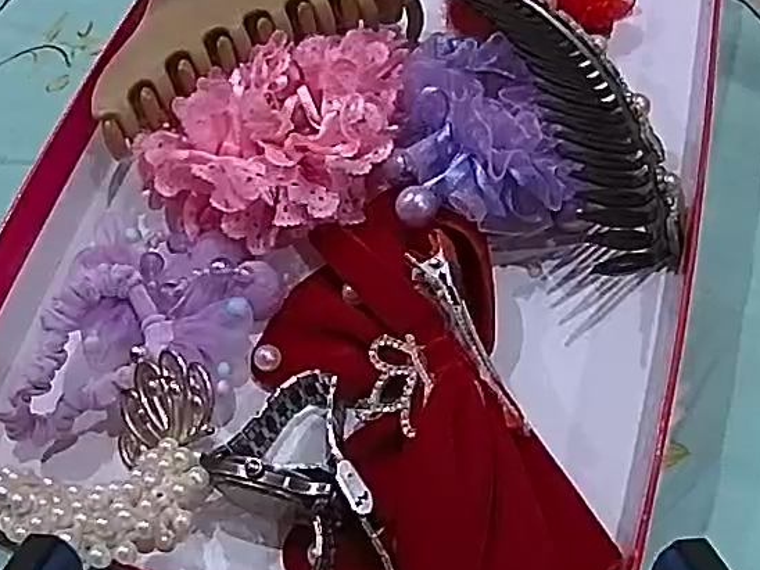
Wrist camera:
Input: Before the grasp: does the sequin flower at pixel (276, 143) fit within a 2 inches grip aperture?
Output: Nope
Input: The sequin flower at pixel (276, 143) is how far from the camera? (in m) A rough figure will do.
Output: 0.24 meters
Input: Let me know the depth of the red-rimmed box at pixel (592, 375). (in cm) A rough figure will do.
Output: 22 centimeters
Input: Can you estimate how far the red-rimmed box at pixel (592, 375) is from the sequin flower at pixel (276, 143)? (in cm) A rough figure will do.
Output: 11 centimeters
